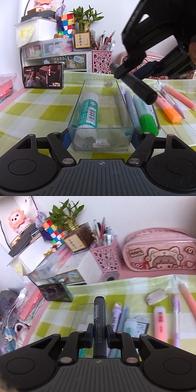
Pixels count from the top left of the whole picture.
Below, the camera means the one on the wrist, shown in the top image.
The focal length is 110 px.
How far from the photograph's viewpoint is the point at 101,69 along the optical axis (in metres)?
0.403

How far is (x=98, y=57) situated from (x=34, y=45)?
0.221m

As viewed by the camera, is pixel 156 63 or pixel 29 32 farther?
pixel 29 32

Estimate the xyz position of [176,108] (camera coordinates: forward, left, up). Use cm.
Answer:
(20.4, -17.2, -2.2)

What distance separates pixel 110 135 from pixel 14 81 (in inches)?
23.92

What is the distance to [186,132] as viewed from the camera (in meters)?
0.148

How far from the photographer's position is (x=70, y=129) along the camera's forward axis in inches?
4.53

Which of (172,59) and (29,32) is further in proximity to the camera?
(29,32)

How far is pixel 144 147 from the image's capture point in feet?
0.228

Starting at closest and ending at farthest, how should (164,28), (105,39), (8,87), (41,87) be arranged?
(164,28) < (41,87) < (105,39) < (8,87)

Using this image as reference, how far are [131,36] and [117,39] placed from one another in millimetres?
364

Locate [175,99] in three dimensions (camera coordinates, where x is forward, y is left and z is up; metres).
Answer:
(0.259, -0.215, -0.003)

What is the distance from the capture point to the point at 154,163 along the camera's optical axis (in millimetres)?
52

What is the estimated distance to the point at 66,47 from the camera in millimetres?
331

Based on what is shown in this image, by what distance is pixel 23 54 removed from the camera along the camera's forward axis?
296 millimetres

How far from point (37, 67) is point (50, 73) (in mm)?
57

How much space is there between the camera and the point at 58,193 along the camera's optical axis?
0.110 ft
